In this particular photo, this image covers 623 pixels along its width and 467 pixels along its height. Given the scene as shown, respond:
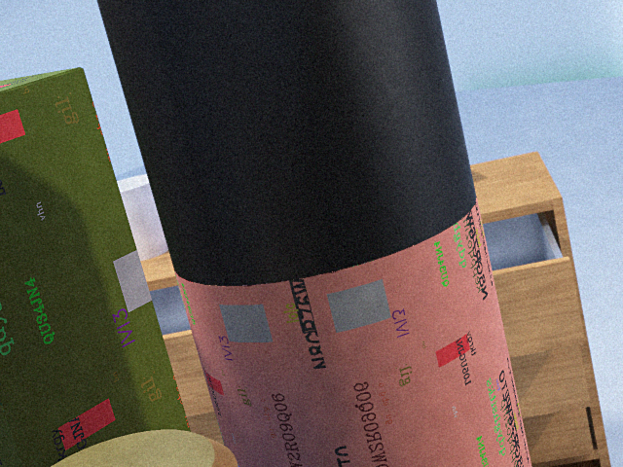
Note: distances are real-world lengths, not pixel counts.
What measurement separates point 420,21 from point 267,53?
0.04 meters

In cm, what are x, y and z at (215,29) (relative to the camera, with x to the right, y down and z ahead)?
(-2.2, -4.7, 24.7)

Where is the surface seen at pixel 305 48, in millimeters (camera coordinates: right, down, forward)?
(-1, -43, 247)

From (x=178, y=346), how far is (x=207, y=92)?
95.9 centimetres

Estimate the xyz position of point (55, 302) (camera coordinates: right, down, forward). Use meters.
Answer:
(-0.086, 0.023, 0.358)

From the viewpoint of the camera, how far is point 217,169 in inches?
10.20

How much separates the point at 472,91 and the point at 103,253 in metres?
5.34

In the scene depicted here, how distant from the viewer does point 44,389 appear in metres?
0.35

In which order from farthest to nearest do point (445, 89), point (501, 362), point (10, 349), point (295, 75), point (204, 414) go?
point (204, 414)
point (10, 349)
point (501, 362)
point (445, 89)
point (295, 75)

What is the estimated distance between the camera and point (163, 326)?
4.839 feet

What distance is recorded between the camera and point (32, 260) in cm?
35.2

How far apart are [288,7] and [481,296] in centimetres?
9.5

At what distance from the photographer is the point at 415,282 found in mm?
268

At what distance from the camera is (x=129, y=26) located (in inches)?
10.23

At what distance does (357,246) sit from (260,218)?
0.03m

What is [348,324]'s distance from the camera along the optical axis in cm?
26.5

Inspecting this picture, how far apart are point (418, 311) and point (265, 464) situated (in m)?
0.06

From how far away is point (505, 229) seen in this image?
139.1 cm

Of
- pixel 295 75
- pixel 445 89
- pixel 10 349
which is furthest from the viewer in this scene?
pixel 10 349

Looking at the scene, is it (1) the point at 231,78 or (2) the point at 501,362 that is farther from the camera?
(2) the point at 501,362

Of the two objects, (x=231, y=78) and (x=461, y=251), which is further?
(x=461, y=251)

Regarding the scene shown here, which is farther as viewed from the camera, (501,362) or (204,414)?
(204,414)

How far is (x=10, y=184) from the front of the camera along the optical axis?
1.133 ft
